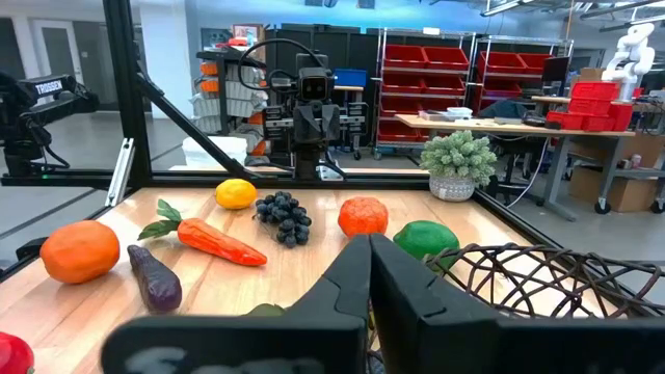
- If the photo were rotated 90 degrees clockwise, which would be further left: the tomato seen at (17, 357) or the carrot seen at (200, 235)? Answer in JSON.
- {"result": "the tomato"}
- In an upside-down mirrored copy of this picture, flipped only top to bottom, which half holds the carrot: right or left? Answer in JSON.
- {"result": "left"}
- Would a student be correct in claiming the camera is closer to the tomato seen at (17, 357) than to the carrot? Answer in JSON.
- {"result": "yes"}
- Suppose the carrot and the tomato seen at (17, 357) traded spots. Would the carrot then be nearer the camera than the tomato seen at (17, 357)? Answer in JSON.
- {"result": "yes"}
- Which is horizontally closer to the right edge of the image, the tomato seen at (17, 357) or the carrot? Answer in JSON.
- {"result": "the carrot"}
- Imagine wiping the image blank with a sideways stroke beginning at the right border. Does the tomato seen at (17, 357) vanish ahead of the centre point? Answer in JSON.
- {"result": "no"}
